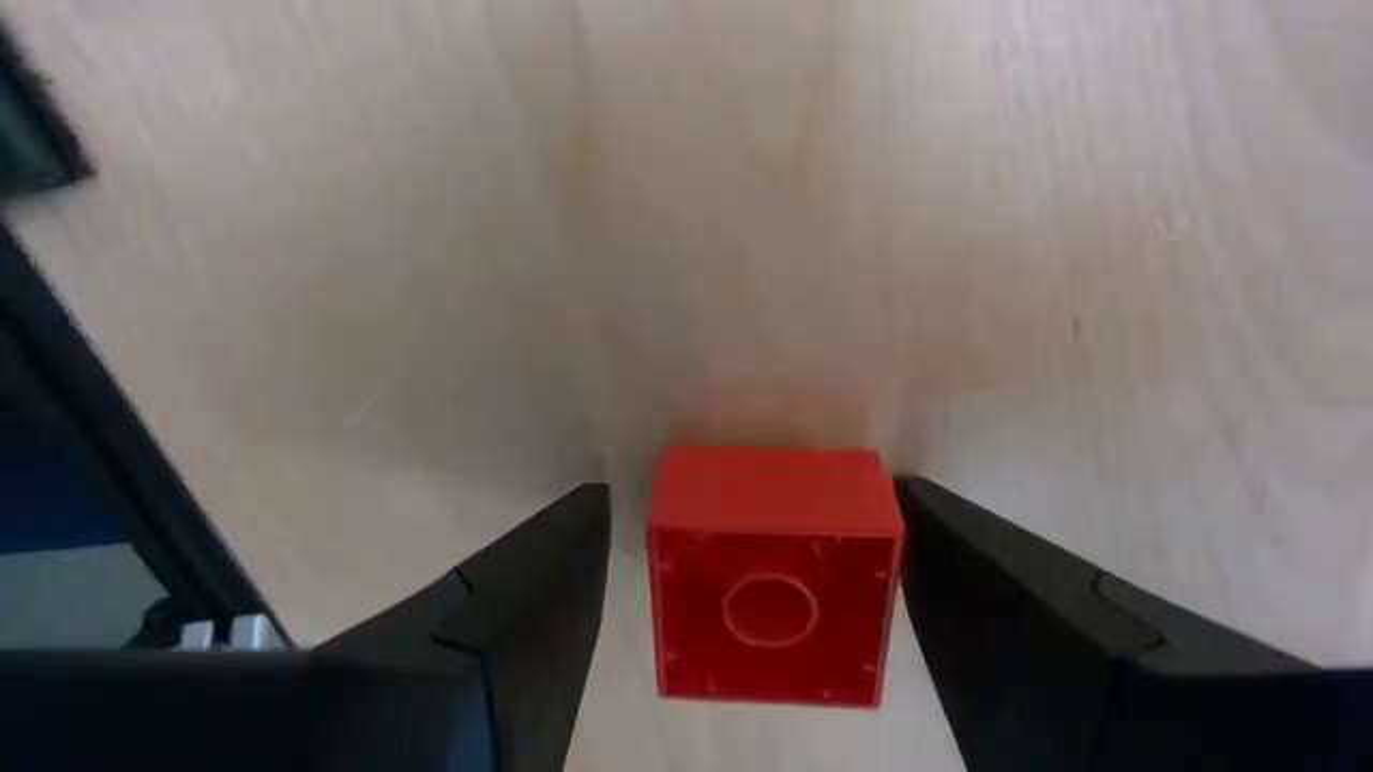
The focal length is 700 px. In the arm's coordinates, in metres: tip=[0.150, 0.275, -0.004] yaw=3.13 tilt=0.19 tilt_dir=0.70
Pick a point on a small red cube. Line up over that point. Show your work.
Small red cube: pixel (773, 573)
Where the gripper would land: (757, 508)
Offset right in the picture ≈ 0.003 m
Offset up in the picture ≈ 0.007 m (measured in the arm's xy plane; from this camera angle, the point appears below the landing spot)
Picture right, in the arm's axes = (cos(yaw), sin(yaw)) = (cos(3.13), sin(3.13)) = (-1.000, 0.012)
Picture up, in the arm's axes = (-sin(yaw), cos(yaw)) = (-0.012, -1.000)
Move = offset right · picture right + offset up · picture up = 0.003 · (-1.000, 0.012) + 0.007 · (-0.012, -1.000) = (-0.003, -0.007) m
New position = tip + move = (0.150, 0.275) + (-0.003, -0.007) = (0.147, 0.268) m
Distance to move = √((-0.003)² + (-0.007)²) = 0.008 m
Lined up already (within 0.02 m)? 0.008 < 0.02, so yes
